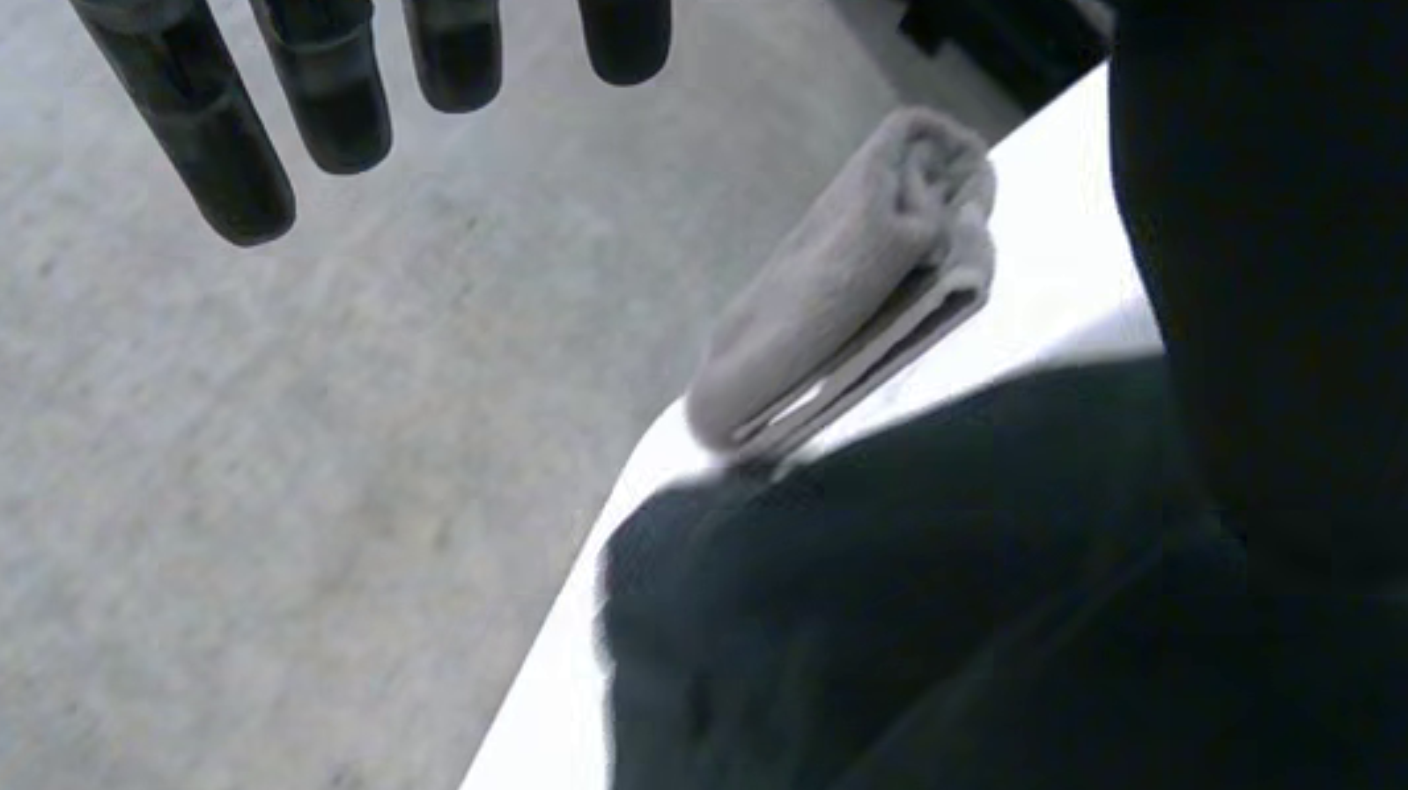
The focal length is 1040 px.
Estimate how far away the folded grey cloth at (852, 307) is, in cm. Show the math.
True size ≈ 23.9 cm
Endpoints: (726, 459), (983, 150)
Apparent size = √((983 - 726)² + (459 - 150)²) = 402 px
Depth = focal length × true size / apparent size = 1040 × 23.9 / 402 = 61.8 cm
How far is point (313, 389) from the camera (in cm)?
80.3
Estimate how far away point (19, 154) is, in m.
0.740
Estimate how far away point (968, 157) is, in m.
0.598
